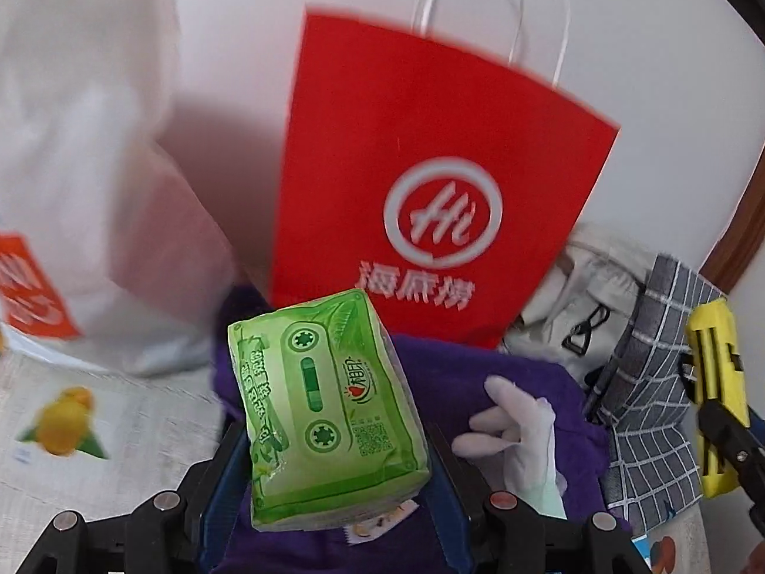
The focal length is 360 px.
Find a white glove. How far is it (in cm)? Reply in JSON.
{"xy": [516, 436], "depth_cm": 26.7}
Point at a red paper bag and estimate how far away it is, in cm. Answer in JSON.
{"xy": [434, 184], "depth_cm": 21.4}
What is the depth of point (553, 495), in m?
0.245
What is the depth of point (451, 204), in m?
0.224
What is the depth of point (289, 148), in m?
0.202
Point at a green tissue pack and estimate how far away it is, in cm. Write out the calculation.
Pixel: (329, 407)
Opposite edges: (249, 434), (409, 390)
Apparent size = sqrt((409 - 249)**2 + (434 - 390)**2) = 166 px
Physical size ~ 5.0 cm
Distance from the camera = focal length * physical size / apparent size = 360 * 5.0 / 166 = 10.8 cm
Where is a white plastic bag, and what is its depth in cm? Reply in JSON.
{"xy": [64, 166], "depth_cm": 11.8}
